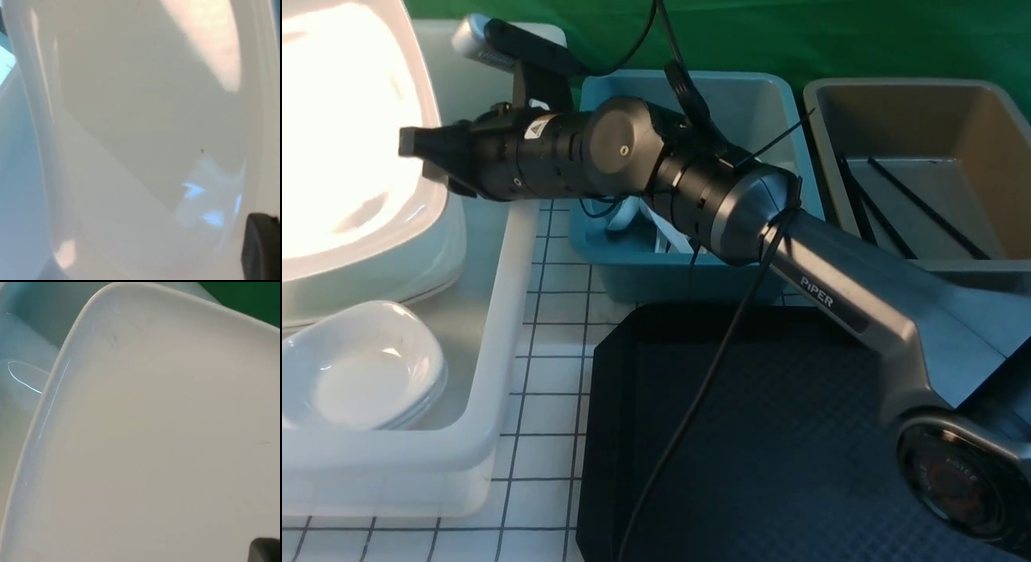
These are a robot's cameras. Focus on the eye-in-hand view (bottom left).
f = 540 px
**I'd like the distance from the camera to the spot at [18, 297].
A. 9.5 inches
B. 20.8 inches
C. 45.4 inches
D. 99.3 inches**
B. 20.8 inches

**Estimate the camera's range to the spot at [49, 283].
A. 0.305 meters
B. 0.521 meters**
B. 0.521 meters

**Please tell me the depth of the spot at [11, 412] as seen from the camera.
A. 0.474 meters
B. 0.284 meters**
A. 0.474 meters

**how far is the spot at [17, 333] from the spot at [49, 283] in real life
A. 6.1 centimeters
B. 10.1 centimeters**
A. 6.1 centimeters

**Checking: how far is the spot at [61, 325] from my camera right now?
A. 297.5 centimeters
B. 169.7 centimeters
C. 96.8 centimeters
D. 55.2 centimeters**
D. 55.2 centimeters

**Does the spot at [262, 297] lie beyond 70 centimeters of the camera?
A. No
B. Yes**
A. No

